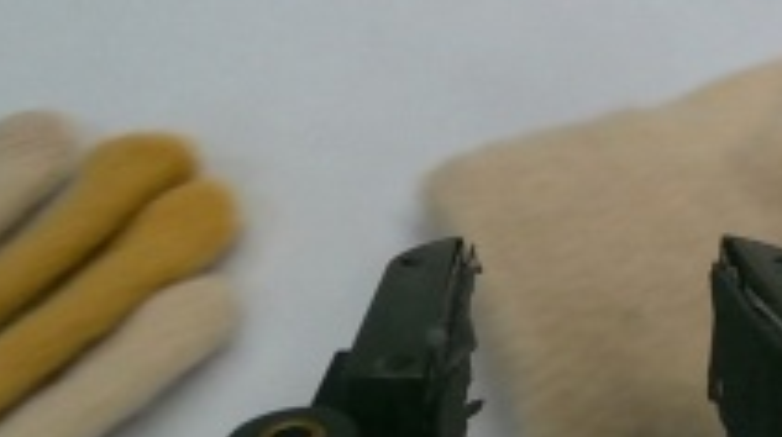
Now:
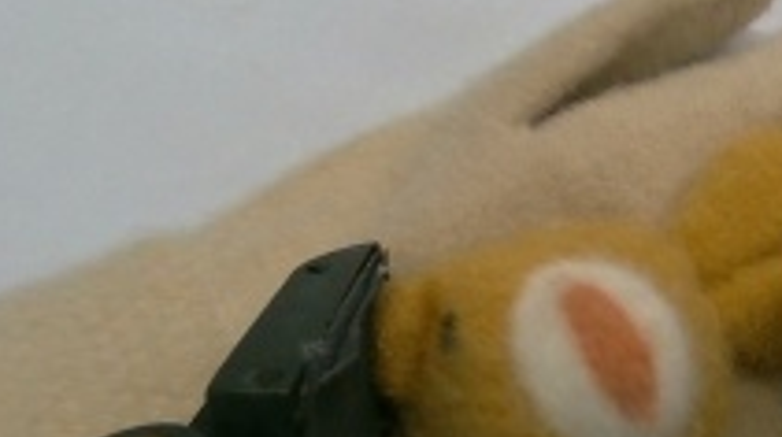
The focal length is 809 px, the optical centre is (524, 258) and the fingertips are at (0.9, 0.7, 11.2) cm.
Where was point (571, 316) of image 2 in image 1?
out of view
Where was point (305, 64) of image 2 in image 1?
[690, 17]
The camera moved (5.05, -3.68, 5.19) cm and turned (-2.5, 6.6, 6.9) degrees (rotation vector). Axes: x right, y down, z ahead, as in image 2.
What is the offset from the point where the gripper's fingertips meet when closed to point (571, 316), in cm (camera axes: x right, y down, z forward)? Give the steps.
Match in image 1: out of view, so can't triangulate
Depth: about 8.6 cm
Right of the camera = (x - centre x) * depth / focal length = (571 - 524) * 8.6 / 809 = 0.5 cm
Down from the camera = (y - centre y) * depth / focal length = (316 - 258) * 8.6 / 809 = 0.6 cm
Offset = (right, down, depth) - fingertips = (0.5, 0.6, 8.6) - (0.9, 0.7, 11.2) = (-0.4, -0.1, -2.6) cm
Between the fingers? maybe
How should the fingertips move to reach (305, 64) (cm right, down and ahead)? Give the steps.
Match in image 1: (690, 17)
Lens distortion: small
With the camera's turn undone = (690, 17) rotated by (2.5, -6.6, -6.9) degrees = (565, -31)
Shift in x = 565 - 305 = 260 px
Pixels from centre = 565 - 524 = 41 px
Depth = (focal length * move right - pixels from centre * move ahead) / shift = (809 * 5.05 - 41 * 5.19) / 260 = (4085.45 - 212.79) / 260 = 3872.66 / 260 = 14.9 cm
Right of the camera = (x - centre x) * depth / focal length = (305 - 524) * 14.9 / 809 = -4.0 cm
Down from the camera = (y - centre y) * depth / focal length = (64 - 258) * 14.9 / 809 = -3.6 cm
Offset = (right, down, depth) - fingertips = (-4.0, -3.6, 14.9) - (0.9, 0.7, 11.2) = (-4.9, -4.3, 3.7) cm
Between the fingers? no
